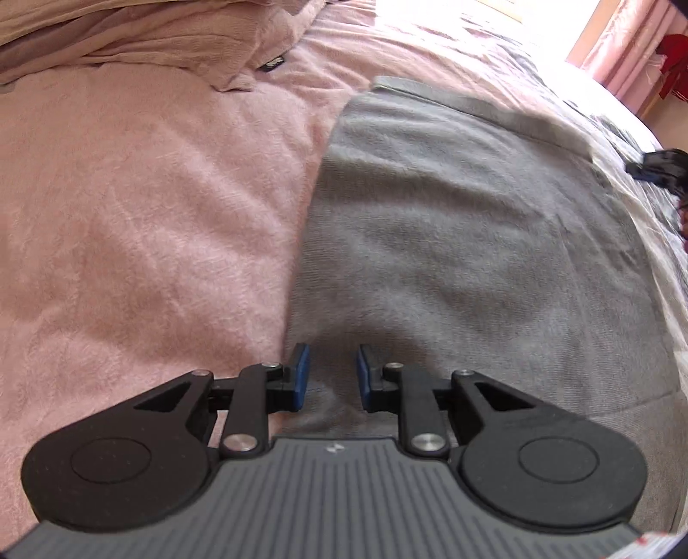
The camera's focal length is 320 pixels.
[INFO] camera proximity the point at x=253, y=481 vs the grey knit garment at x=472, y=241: the point at x=253, y=481
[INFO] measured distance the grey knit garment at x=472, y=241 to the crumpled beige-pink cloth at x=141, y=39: 43.4 centimetres
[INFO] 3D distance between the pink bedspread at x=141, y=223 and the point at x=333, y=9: 56.0 centimetres
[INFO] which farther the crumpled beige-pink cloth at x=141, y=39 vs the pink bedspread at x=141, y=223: the crumpled beige-pink cloth
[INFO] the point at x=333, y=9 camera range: 45.9 centimetres
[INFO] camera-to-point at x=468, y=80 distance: 37.9 centimetres
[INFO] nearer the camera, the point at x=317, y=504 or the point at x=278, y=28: the point at x=317, y=504
